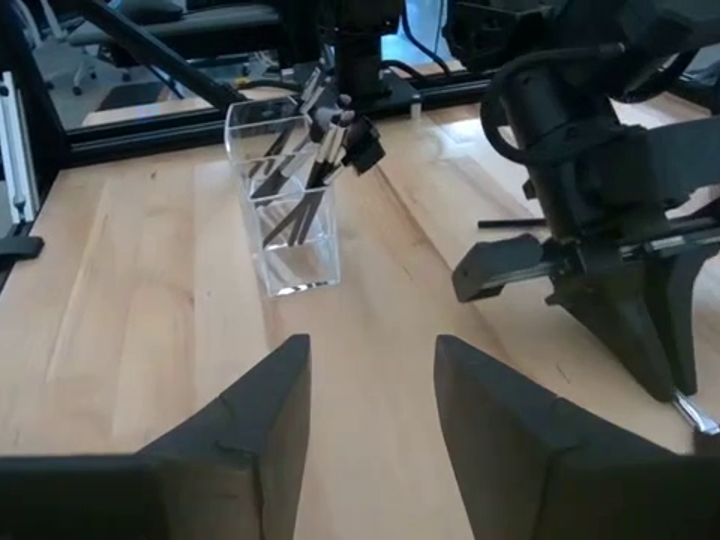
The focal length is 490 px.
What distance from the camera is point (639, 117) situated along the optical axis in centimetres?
57.0

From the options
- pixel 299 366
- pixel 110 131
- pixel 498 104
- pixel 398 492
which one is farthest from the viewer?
pixel 110 131

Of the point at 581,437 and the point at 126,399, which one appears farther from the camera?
the point at 126,399

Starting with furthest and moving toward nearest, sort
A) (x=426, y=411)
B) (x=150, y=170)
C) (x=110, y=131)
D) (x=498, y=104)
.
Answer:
(x=110, y=131)
(x=150, y=170)
(x=498, y=104)
(x=426, y=411)

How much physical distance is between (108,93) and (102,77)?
0.313 m

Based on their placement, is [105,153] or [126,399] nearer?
[126,399]

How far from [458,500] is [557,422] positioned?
0.186m

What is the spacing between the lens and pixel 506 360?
0.977 feet

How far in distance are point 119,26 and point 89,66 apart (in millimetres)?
3729

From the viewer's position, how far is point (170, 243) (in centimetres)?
40.9

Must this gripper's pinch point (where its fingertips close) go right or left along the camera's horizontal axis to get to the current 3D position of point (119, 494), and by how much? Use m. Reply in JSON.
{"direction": "left", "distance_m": 0.021}

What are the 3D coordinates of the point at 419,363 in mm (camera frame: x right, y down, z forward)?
(35, 57, 298)

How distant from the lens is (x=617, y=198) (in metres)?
0.252

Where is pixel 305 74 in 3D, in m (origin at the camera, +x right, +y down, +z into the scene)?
(-0.082, -0.290, 0.719)

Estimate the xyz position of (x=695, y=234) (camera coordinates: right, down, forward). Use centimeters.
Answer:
(16.9, -1.8, 25.5)

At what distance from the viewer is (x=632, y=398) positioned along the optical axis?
10.80 inches

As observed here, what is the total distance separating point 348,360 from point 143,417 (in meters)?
0.124

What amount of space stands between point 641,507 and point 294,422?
0.048 m

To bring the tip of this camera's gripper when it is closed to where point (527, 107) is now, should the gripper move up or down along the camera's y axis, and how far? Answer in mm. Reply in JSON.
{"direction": "up", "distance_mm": 108}

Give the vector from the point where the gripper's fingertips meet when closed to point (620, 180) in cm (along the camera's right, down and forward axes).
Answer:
(12.5, -6.3, 14.0)

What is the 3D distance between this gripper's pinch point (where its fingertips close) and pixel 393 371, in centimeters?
19.0

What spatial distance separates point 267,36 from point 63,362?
2.391 ft

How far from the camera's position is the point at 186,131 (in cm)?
56.0

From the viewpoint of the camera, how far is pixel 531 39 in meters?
0.296

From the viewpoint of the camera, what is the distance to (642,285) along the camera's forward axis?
0.264 meters

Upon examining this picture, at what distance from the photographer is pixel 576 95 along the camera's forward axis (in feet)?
0.862
